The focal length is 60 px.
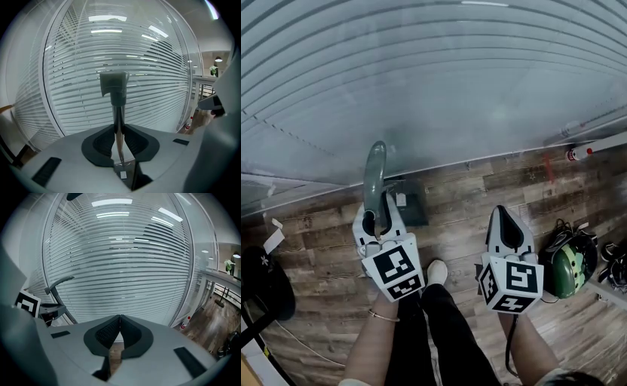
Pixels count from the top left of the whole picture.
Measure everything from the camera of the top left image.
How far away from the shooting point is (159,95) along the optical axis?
0.905 feet

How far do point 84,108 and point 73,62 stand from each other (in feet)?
0.573

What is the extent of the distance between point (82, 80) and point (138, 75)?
0.214 m

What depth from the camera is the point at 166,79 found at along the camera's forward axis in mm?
266

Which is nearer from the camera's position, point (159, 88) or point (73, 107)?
point (73, 107)

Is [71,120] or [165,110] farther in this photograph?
[165,110]

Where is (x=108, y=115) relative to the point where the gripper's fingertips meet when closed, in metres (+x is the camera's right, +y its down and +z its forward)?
(-0.055, 0.024, 0.111)

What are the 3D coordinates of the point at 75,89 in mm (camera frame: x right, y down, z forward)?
(-159, -26, 169)

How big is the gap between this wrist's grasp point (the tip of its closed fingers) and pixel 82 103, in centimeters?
16.6

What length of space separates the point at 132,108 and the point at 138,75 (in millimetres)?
142

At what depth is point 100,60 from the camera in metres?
0.172

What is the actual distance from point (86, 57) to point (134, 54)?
17.9cm

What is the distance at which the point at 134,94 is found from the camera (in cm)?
23.3

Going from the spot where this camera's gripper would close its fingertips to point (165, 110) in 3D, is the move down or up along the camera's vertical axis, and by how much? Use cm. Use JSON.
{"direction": "down", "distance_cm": 3.8}

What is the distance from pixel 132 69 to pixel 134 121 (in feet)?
0.783

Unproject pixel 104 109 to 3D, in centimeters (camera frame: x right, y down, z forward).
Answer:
(-6.1, 4.8, 21.1)

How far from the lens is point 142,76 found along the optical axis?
0.733ft

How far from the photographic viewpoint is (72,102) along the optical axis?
0.174 metres

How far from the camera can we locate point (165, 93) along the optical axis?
0.289 m

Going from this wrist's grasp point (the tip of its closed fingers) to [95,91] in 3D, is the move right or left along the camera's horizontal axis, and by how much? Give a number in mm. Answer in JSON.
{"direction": "left", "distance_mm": 94}

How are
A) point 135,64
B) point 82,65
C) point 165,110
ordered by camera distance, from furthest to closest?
point 165,110 → point 135,64 → point 82,65

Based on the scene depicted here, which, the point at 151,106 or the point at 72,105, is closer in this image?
the point at 72,105

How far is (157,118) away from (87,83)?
1.383 feet

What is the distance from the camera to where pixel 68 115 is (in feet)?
0.582

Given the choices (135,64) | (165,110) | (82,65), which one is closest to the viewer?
(82,65)

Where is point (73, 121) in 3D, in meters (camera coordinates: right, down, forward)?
(-0.198, 0.107, 0.187)

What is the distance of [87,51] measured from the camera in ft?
0.501
